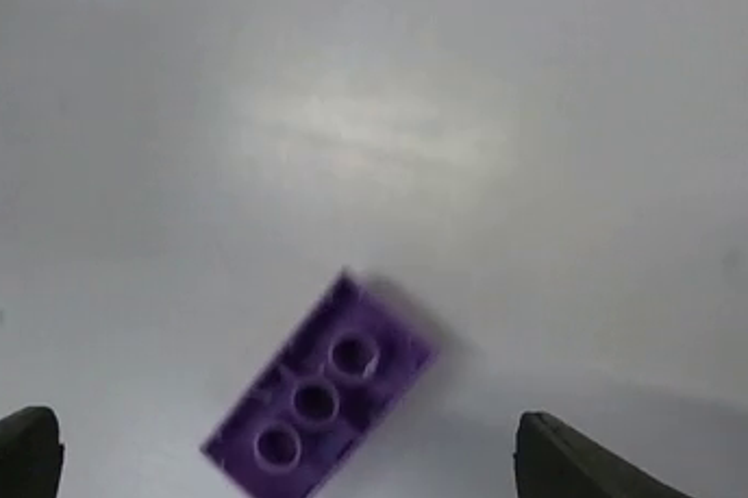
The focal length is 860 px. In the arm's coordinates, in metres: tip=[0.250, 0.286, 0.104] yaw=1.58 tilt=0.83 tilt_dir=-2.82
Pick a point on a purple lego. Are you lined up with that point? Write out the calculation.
Purple lego: at (353, 359)
Going straight down, the gripper lands at: (385, 373)
Offset right in the picture ≈ -0.008 m
Offset up in the picture ≈ 0.003 m
Picture right, in the arm's axes = (cos(yaw), sin(yaw)) = (cos(1.58), sin(1.58)) = (-0.009, 1.000)
Picture up, in the arm's axes = (-sin(yaw), cos(yaw)) = (-1.000, -0.009)
Move = offset right × picture right + offset up × picture up = -0.008 × (-0.009, 1.000) + 0.003 × (-1.000, -0.009) = (-0.003, -0.008) m
Target = tip + move = (0.250, 0.286) + (-0.003, -0.008) = (0.247, 0.278) m
Length of the move = √((-0.003)² + (-0.008)²) = 0.009 m
Lined up (within 0.02 m)? 0.009 < 0.02, so yes
